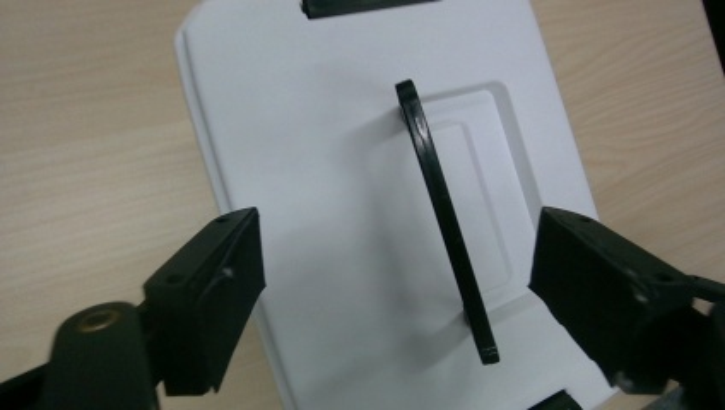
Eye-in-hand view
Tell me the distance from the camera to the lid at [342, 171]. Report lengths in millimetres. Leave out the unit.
161
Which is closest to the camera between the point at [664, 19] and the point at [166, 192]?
point at [166, 192]
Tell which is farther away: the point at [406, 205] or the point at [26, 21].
point at [26, 21]
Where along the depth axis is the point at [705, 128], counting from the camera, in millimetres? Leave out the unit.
429
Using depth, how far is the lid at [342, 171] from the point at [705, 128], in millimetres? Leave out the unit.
493
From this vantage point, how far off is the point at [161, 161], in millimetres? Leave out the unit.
264
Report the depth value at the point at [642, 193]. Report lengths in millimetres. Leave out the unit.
396
